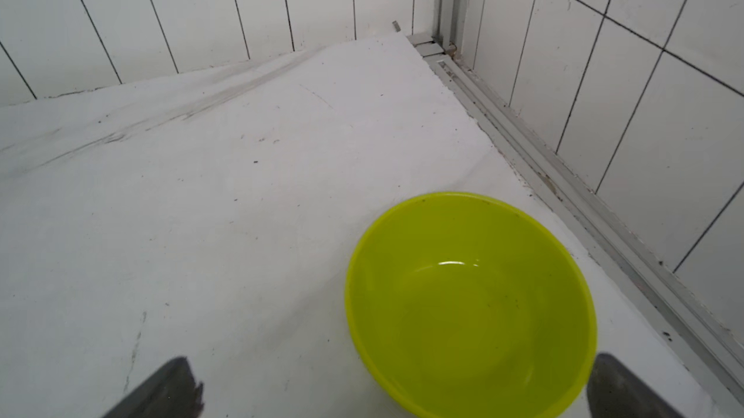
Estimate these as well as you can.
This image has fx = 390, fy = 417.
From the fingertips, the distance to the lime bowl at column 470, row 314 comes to 0.14 m.
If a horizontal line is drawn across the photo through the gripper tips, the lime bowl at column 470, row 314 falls above it.
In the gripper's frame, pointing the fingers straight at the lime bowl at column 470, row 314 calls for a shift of 0.05 m to the right and 0.09 m down.
